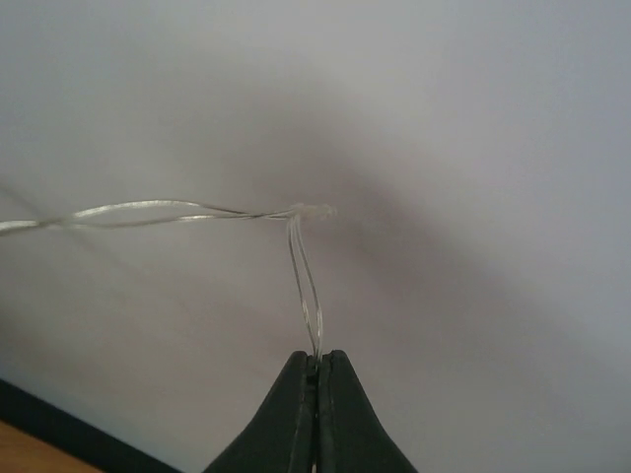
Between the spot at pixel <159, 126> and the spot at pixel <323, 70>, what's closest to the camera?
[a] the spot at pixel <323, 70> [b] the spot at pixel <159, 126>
a
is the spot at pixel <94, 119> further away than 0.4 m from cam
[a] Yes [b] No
b
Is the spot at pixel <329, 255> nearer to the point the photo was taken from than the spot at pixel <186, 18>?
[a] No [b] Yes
a
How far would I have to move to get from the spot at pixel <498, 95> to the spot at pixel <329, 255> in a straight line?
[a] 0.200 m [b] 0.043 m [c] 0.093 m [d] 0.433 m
c
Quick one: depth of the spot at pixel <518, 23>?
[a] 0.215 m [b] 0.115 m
b
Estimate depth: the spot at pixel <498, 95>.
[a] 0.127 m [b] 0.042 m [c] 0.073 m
a
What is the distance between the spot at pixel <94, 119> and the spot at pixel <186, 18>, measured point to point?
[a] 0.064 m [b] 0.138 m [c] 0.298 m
a
